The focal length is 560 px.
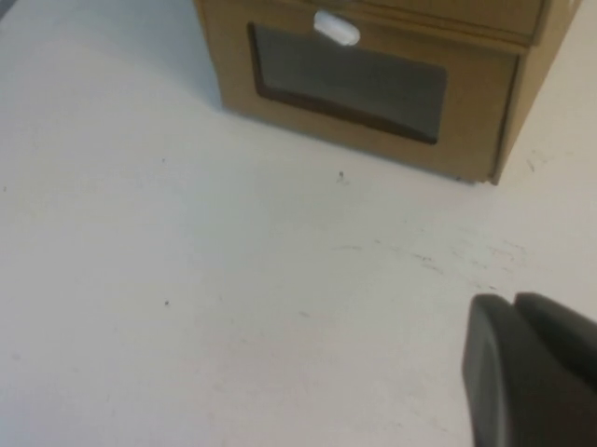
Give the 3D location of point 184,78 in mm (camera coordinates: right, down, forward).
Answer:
(-125, -177, 661)

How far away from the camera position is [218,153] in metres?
0.582

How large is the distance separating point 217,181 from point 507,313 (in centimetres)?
47.7

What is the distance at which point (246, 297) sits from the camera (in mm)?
476

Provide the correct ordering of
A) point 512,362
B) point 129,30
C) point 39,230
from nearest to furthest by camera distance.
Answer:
point 512,362, point 39,230, point 129,30

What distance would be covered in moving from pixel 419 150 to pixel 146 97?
330 millimetres

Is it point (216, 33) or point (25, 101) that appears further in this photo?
point (25, 101)

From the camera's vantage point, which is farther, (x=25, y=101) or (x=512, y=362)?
(x=25, y=101)

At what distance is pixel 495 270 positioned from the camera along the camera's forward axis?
45.1 centimetres

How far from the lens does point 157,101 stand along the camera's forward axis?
64.6 cm

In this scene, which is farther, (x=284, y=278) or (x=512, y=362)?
(x=284, y=278)

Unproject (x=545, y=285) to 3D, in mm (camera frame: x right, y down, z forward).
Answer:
(195, 43, 437)

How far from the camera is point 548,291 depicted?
43.4cm

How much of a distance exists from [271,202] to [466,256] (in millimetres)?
183

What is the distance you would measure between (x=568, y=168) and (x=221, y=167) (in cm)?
32.1

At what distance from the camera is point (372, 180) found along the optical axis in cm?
52.7

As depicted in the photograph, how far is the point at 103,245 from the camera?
1.760ft

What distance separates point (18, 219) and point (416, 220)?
39.4cm

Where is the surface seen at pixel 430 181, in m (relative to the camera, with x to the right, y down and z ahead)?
(0.127, -0.045, 0.515)

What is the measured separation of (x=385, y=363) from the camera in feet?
1.383

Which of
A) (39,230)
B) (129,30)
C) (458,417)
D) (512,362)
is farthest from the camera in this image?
(129,30)

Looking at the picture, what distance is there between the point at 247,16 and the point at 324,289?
234mm

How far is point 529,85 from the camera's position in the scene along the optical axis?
0.443 metres
